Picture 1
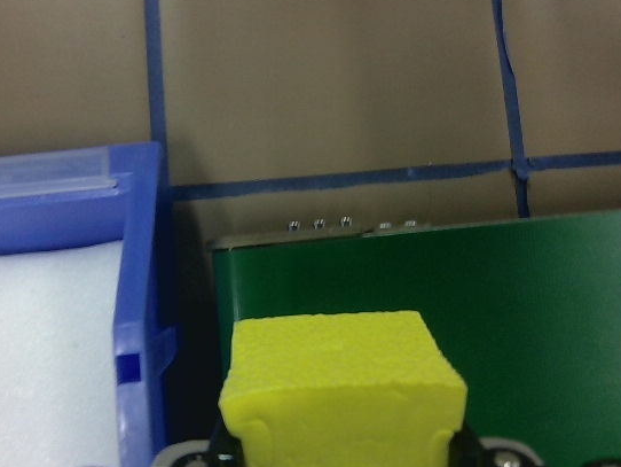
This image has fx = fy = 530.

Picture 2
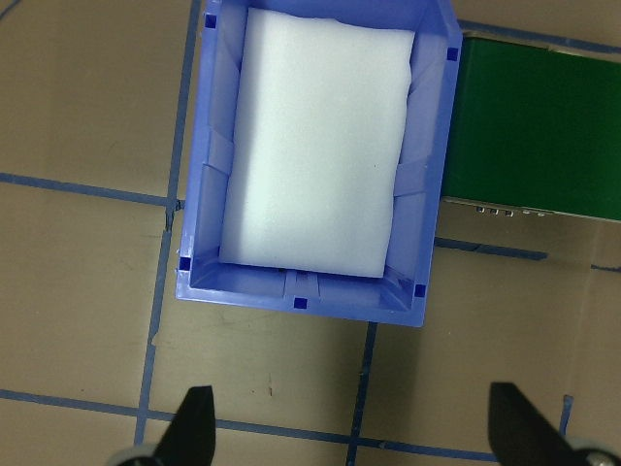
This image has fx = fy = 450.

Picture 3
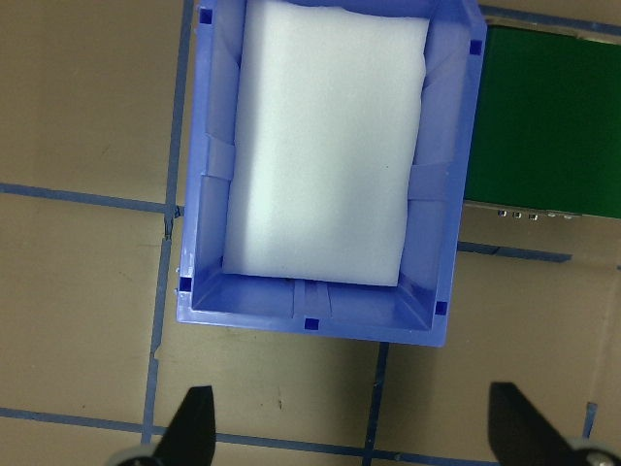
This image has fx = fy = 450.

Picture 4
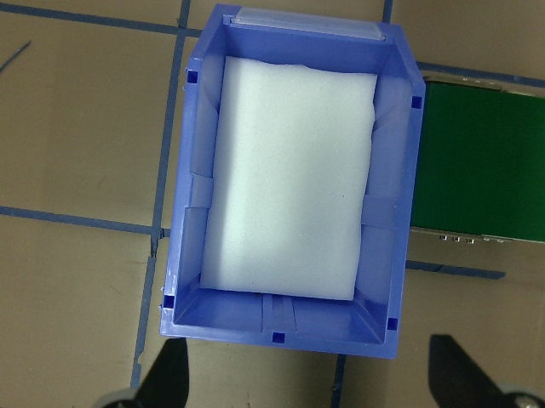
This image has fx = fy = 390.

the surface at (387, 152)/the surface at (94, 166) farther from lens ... The surface at (94, 166).
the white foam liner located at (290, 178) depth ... 16.9 inches.
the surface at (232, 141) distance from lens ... 16.8 inches.
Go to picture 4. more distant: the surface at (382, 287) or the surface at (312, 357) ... The surface at (312, 357).
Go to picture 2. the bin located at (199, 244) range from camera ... 14.4 inches.
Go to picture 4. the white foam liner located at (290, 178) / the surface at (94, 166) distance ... 9.1 inches.
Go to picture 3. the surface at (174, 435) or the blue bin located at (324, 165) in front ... The surface at (174, 435).
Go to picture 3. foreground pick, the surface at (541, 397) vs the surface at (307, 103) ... The surface at (307, 103).
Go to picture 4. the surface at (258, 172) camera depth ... 16.8 inches.
